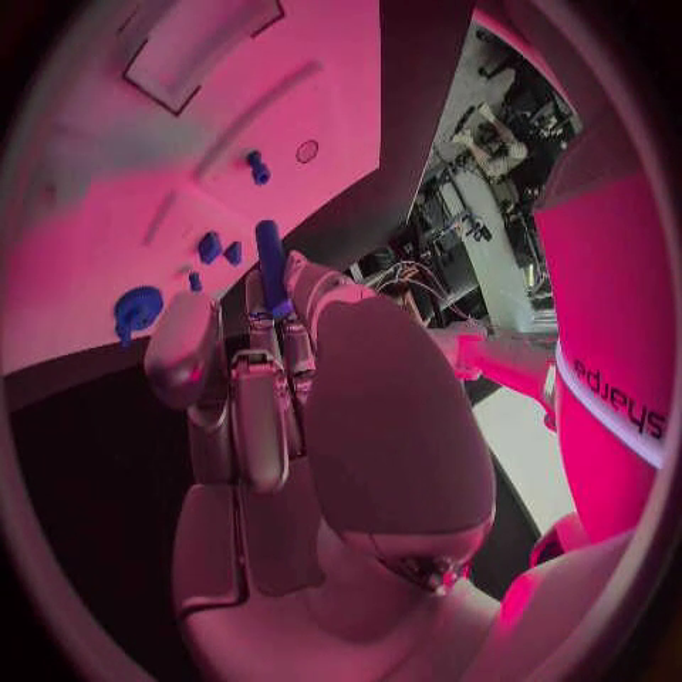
From the viewpoint of this photo, the spot at pixel [341, 185] is 0.220 meters away.
When the spot at pixel [461, 333] and the spot at pixel [397, 196] are compared by camera distance, the farther is the spot at pixel [461, 333].
Of the two, the spot at pixel [343, 237] and the spot at pixel [178, 270], the farther is the spot at pixel [343, 237].
